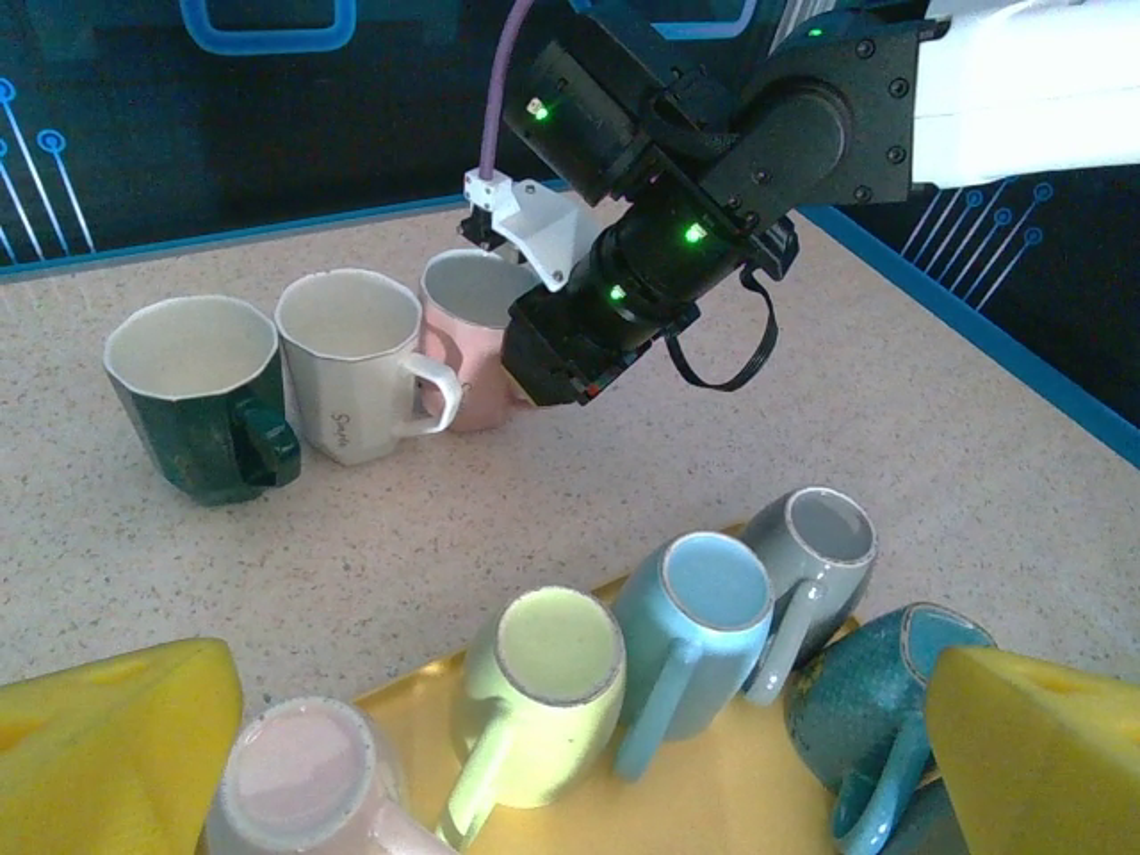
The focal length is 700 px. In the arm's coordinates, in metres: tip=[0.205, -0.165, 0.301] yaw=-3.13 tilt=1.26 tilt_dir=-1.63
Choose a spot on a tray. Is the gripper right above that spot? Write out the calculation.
Tray: at (731, 791)
Going straight down, the gripper lands: below the picture
Gap right in the picture ≈ 0.139 m
Gap up in the picture ≈ 0.077 m
Picture right, in the arm's axes = (cos(yaw), sin(yaw)) = (cos(-3.13), sin(-3.13)) = (-1.000, -0.012)
Picture up, in the arm's axes = (-sin(yaw), cos(yaw)) = (0.012, -1.000)
Move = gap right * picture right + gap up * picture up = 0.139 * (-1.000, -0.012) + 0.077 * (0.012, -1.000) = (-0.138, -0.079) m
Target = tip + move = (0.205, -0.165) + (-0.138, -0.079) = (0.067, -0.244) m
Length of the move = sqrt((-0.138)^2 + (-0.079)^2) = 0.159 m
Lined up (within 0.02 m)? 0.159 >= 0.02, so no
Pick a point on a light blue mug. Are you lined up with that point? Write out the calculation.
Light blue mug: at (695, 606)
Going straight down, the gripper lands: below the picture
Gap right in the picture ≈ 0.090 m
Gap up in the picture ≈ 0.125 m
Picture right, in the arm's axes = (cos(yaw), sin(yaw)) = (cos(-3.13), sin(-3.13)) = (-1.000, -0.012)
Picture up, in the arm's axes = (-sin(yaw), cos(yaw)) = (0.012, -1.000)
Move = gap right * picture right + gap up * picture up = 0.090 * (-1.000, -0.012) + 0.125 * (0.012, -1.000) = (-0.088, -0.126) m
Target = tip + move = (0.205, -0.165) + (-0.088, -0.126) = (0.117, -0.291) m
Length of the move = sqrt((-0.088)^2 + (-0.126)^2) = 0.154 m
Lined up (within 0.02 m)? 0.154 >= 0.02, so no
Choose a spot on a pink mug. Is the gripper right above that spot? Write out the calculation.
Pink mug: at (469, 285)
Going straight down, the gripper lands: below the picture
Gap right in the picture ≈ -0.039 m
Gap up in the picture ≈ 0.354 m
Picture right, in the arm's axes = (cos(yaw), sin(yaw)) = (cos(-3.13), sin(-3.13)) = (-1.000, -0.012)
Picture up, in the arm's axes = (-sin(yaw), cos(yaw)) = (0.012, -1.000)
Move = gap right * picture right + gap up * picture up = -0.039 * (-1.000, -0.012) + 0.354 * (0.012, -1.000) = (0.043, -0.354) m
Target = tip + move = (0.205, -0.165) + (0.043, -0.354) = (0.248, -0.519) m
Length of the move = sqrt(0.043^2 + (-0.354)^2) = 0.357 m
Lined up (within 0.02 m)? 0.357 >= 0.02, so no
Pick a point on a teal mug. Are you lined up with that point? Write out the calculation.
Teal mug: at (191, 364)
Going straight down, the gripper lands: below the picture
Gap right in the picture ≈ -0.183 m
Gap up in the picture ≈ 0.253 m
Picture right, in the arm's axes = (cos(yaw), sin(yaw)) = (cos(-3.13), sin(-3.13)) = (-1.000, -0.012)
Picture up, in the arm's axes = (-sin(yaw), cos(yaw)) = (0.012, -1.000)
Move = gap right * picture right + gap up * picture up = -0.183 * (-1.000, -0.012) + 0.253 * (0.012, -1.000) = (0.186, -0.251) m
Target = tip + move = (0.205, -0.165) + (0.186, -0.251) = (0.391, -0.416) m
Length of the move = sqrt(0.186^2 + (-0.251)^2) = 0.312 m
Lined up (within 0.02 m)? 0.312 >= 0.02, so no
